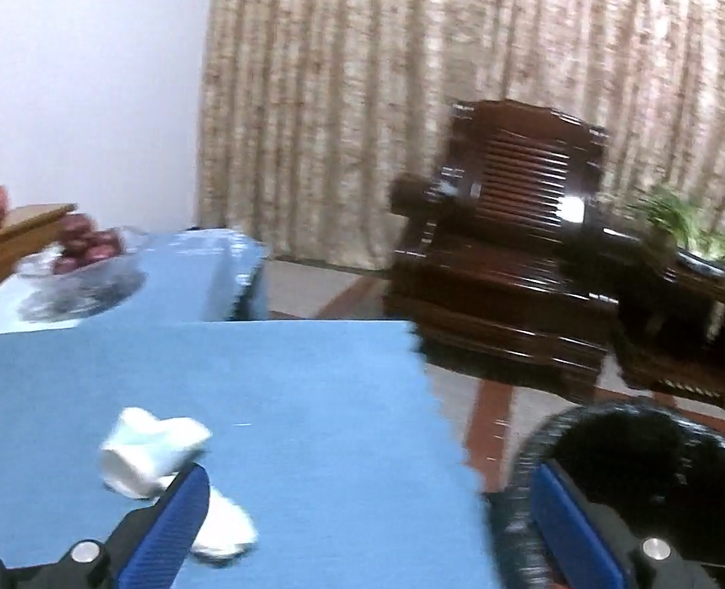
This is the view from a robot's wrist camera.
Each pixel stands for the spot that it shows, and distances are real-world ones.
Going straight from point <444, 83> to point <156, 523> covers 210.8 cm.
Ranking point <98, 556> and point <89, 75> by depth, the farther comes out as point <89, 75>.
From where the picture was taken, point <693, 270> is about 118.4 cm away.
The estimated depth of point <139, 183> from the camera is 199.0 cm.
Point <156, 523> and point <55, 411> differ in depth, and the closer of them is point <156, 523>.
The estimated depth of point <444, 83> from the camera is 181.4 cm.
